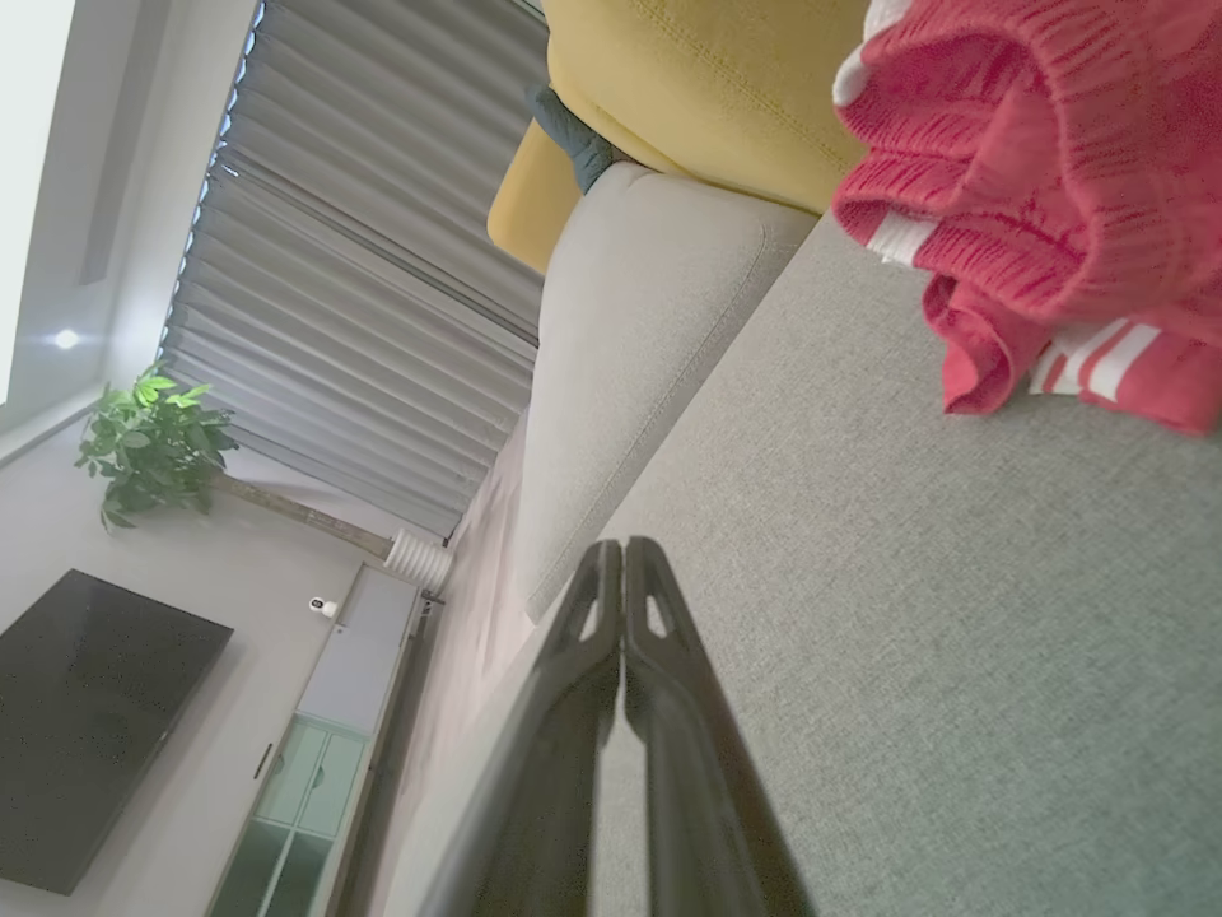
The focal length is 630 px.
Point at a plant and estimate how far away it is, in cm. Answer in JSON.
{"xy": [152, 441], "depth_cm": 306.3}
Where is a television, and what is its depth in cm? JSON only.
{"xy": [32, 727], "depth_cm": 218.0}
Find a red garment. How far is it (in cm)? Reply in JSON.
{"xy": [1125, 178], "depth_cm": 11.3}
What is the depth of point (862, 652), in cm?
20.4
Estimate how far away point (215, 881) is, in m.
1.985
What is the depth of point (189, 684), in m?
2.616
